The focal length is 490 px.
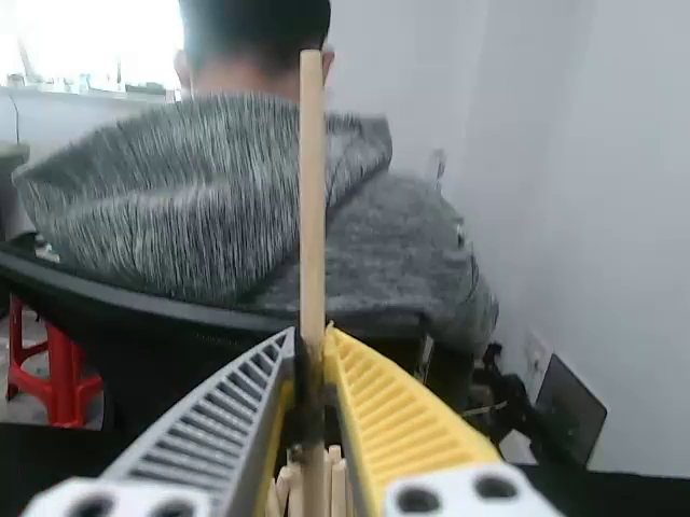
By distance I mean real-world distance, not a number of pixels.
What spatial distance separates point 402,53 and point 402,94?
0.140 m

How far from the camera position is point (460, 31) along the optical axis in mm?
1751

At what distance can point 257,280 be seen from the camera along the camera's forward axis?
0.448 m

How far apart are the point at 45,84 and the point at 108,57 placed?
28.2 centimetres

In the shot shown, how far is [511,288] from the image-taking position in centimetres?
182.4

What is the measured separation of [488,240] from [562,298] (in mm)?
476

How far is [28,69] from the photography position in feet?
6.639

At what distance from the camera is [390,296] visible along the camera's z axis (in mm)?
490

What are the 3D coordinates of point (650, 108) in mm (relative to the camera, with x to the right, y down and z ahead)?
(774, -353, 1196)

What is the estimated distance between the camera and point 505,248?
1.824m

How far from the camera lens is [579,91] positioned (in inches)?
58.46

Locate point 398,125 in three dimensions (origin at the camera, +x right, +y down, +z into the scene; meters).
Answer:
(0.243, -0.475, 1.827)

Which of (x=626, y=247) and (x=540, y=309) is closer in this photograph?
(x=626, y=247)

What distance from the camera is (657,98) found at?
1176 mm

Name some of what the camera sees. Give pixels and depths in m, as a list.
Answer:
- thin pale wooden chopstick [312,195]: 0.141 m

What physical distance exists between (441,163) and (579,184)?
513mm

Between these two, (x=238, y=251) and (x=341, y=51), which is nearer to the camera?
(x=238, y=251)

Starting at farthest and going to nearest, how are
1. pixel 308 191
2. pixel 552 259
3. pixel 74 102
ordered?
pixel 74 102
pixel 552 259
pixel 308 191
